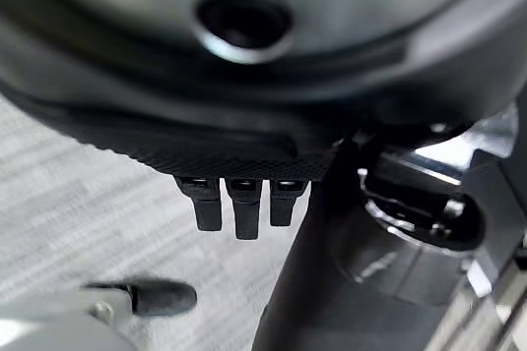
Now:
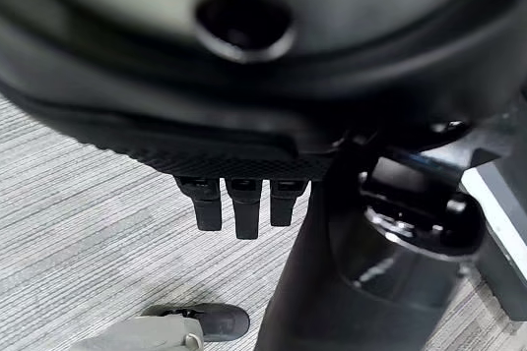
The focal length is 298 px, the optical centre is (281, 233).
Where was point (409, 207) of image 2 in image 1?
on the gripper
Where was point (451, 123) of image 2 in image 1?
on the gripper
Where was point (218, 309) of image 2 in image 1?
[161, 283]
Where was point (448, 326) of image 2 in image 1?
hidden
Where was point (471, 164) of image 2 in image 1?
on the gripper
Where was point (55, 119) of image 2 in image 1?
on the gripper
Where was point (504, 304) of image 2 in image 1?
hidden
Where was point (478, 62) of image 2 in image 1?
on the gripper
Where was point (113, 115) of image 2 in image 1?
on the gripper
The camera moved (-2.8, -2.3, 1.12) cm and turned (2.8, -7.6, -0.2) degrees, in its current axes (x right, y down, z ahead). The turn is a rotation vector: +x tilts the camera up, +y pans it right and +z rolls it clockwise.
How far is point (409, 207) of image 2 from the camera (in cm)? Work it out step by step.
In image 1: it moves with the camera, so can't triangulate
Estimated depth ≈ 6.3 cm
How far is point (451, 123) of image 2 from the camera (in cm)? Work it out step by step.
In image 1: it moves with the camera, so can't triangulate
Estimated depth ≈ 5.6 cm
